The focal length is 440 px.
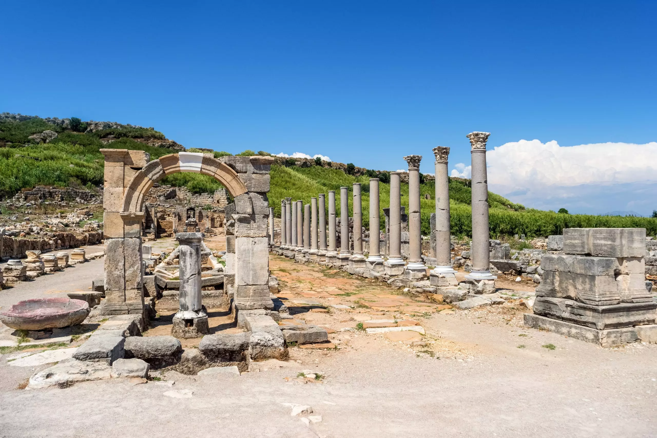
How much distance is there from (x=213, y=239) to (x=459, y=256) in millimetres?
23037

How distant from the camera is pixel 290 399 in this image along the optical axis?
4.95m

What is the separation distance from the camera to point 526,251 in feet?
68.9

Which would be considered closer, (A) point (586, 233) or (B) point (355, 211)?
(A) point (586, 233)

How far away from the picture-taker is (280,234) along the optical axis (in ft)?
128

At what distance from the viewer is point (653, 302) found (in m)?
8.06

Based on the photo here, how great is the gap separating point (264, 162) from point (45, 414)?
21.1 feet

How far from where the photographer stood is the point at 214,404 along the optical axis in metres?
4.67

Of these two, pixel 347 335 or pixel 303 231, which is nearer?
pixel 347 335

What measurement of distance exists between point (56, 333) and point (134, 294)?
5.62 ft

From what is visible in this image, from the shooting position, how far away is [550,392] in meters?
5.32

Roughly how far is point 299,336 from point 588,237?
5.58 meters

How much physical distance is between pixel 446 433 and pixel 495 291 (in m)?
8.50

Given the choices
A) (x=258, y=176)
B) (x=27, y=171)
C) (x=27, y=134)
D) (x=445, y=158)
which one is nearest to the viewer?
(x=258, y=176)

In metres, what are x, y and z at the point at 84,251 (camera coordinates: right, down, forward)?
(-11.83, 1.56, 21.52)

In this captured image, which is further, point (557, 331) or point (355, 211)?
point (355, 211)

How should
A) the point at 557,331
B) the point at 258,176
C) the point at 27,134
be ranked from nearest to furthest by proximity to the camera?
the point at 557,331, the point at 258,176, the point at 27,134

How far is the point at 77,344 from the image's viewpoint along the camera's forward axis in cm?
683

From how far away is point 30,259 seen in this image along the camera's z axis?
54.7ft

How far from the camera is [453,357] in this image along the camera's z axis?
22.5 feet

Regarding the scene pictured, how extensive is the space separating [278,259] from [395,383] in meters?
23.5

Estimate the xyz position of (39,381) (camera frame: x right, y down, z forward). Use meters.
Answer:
(-3.20, 1.80, 4.92)

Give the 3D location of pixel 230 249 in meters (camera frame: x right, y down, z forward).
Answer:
(-2.63, 0.83, 11.91)
